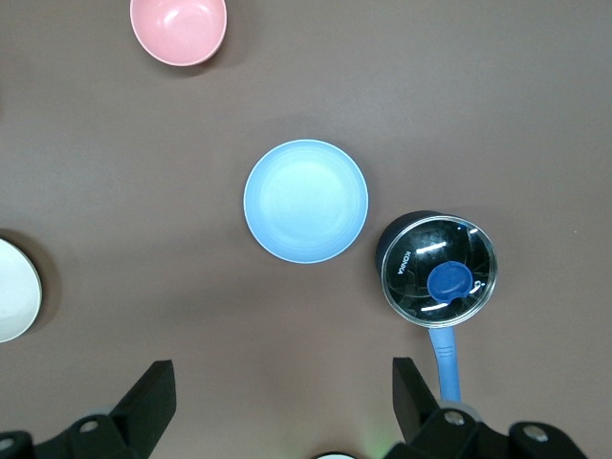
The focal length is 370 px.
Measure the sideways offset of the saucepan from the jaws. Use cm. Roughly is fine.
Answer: right: 19
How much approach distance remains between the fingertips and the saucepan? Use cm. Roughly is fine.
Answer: 33
